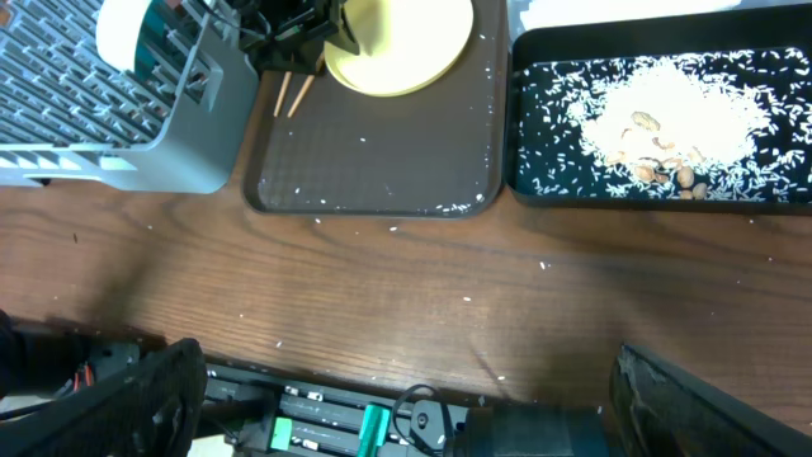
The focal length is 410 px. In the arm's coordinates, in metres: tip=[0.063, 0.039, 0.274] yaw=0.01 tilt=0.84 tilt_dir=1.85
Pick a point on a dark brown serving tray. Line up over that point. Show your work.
Dark brown serving tray: at (371, 156)
Where the gripper would land: (499, 384)
Gap right in the image ~ -0.121 m
Gap up in the image ~ 0.236 m
Image right, in the arm's axes = (cos(yaw), sin(yaw)) = (cos(0.01), sin(0.01)) = (1.000, 0.010)
Image up, in the arm's axes = (-sin(yaw), cos(yaw)) = (-0.010, 1.000)
Move = gap right * image right + gap up * image up = -0.121 * (1.000, 0.010) + 0.236 * (-0.010, 1.000) = (-0.123, 0.235) m
Goal = tip + move = (0.063, 0.039) + (-0.123, 0.235) = (-0.060, 0.274) m
Length of the move = sqrt((-0.123)**2 + 0.235**2) = 0.265 m
Lined up to begin with (within 0.02 m)? 0.265 >= 0.02, so no
